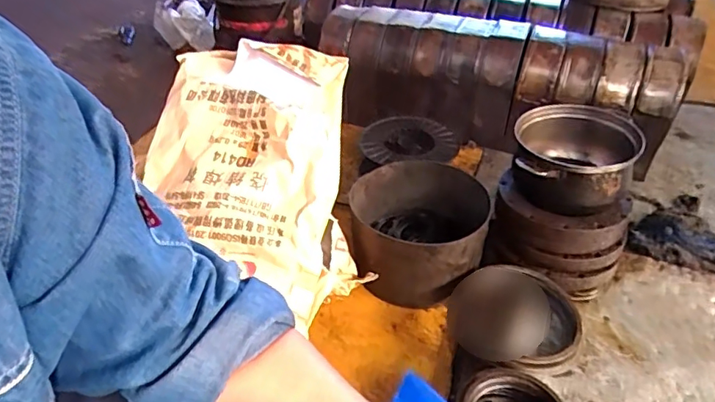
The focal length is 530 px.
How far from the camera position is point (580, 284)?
3.156ft

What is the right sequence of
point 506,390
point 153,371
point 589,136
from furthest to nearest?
point 589,136, point 506,390, point 153,371

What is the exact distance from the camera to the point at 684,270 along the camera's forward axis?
1.027 meters

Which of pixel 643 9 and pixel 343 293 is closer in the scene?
pixel 343 293

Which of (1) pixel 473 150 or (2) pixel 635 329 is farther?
(1) pixel 473 150

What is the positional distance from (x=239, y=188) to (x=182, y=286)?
0.571 meters

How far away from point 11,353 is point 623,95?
4.408ft

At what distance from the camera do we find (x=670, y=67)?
4.231 ft

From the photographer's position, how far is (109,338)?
29.7 centimetres

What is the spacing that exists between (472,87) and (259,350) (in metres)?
1.126

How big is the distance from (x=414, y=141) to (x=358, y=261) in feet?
1.330

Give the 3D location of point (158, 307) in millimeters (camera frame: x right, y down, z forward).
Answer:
(-118, 63, 312)

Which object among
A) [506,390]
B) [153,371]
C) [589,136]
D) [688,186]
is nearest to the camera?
[153,371]

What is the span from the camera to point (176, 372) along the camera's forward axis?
32.6 cm

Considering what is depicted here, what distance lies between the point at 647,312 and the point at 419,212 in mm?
468

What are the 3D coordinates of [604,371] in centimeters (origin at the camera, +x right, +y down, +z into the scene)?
(40.5, 28.0, 86.8)

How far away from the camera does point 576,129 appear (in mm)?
1054

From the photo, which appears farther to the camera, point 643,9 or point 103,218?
point 643,9

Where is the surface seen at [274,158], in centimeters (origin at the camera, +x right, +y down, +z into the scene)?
(-14.1, -7.1, 89.3)

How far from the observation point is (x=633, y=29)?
1587mm

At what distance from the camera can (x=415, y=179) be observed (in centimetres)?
110.0

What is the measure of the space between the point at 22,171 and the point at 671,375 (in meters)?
0.976

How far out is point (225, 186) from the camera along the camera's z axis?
87.0 centimetres
